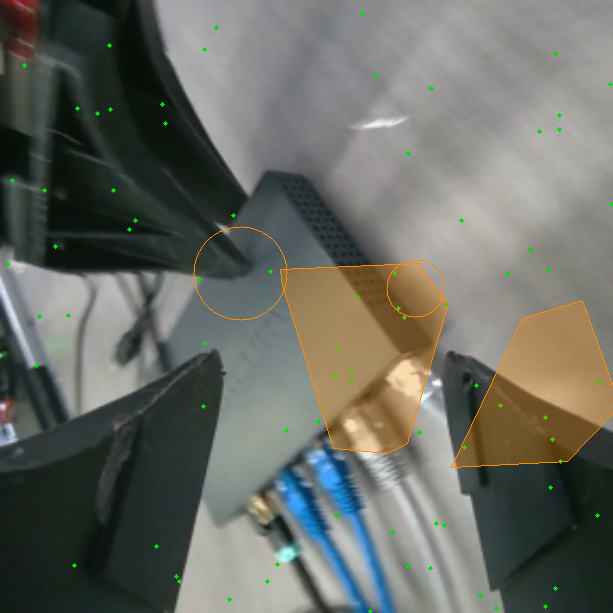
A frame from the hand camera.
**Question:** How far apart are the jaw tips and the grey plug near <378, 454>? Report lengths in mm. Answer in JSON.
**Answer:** {"answer_mm": 66}

